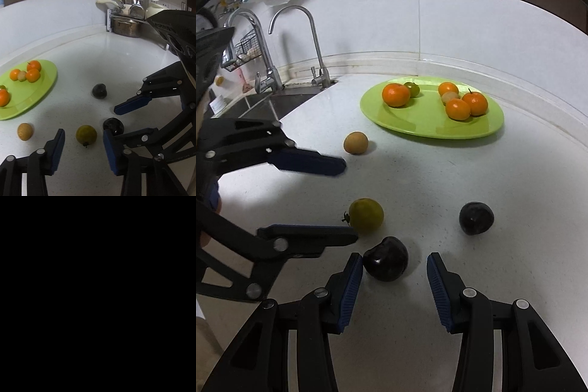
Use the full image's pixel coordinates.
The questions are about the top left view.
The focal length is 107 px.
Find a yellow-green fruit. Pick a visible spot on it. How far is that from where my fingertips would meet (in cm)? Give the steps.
Where the fingertips would meet: at (83, 132), depth ≈ 13.1 cm
Yellow-green fruit: at (86, 134), depth ≈ 13.0 cm
Forward = object depth - fingertip depth = 13.0 - 13.1 = -0.1 cm
Right of the fingertips ≈ 0.3 cm
Down from the fingertips ≈ 0.3 cm
Distance = sqrt(forward^2 + right^2 + down^2) = sqrt((-0.1)^2 + 0.3^2 + 0.3^2) = 0.4 cm
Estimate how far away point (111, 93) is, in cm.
20.6
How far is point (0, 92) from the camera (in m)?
0.177
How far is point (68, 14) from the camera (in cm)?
34.8
